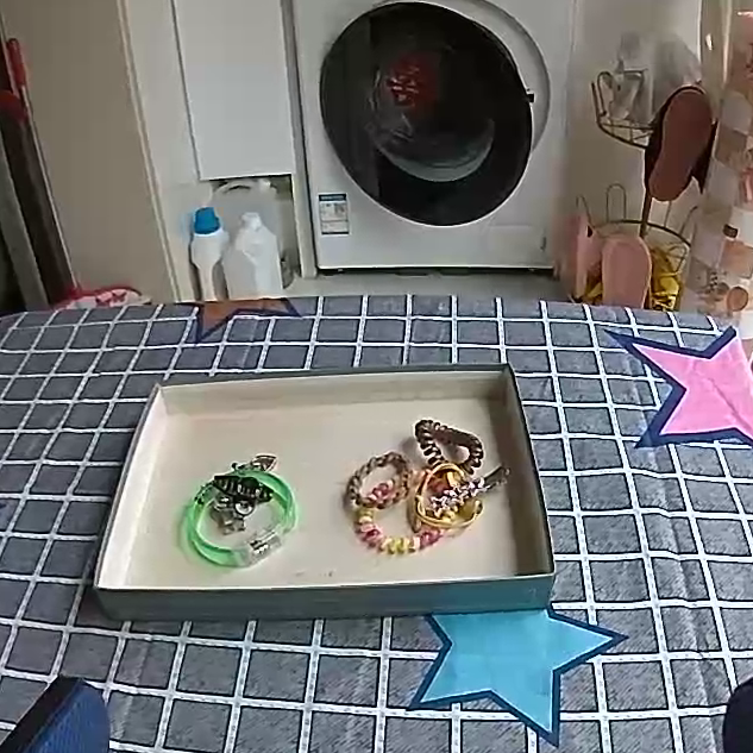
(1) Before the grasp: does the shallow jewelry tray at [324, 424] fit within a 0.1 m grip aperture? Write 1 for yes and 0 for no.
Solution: 0
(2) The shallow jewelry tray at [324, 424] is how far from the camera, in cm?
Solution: 57.6 cm.
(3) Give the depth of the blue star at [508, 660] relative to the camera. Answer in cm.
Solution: 43.1 cm.
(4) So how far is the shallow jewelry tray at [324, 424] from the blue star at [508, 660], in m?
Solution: 0.247 m.
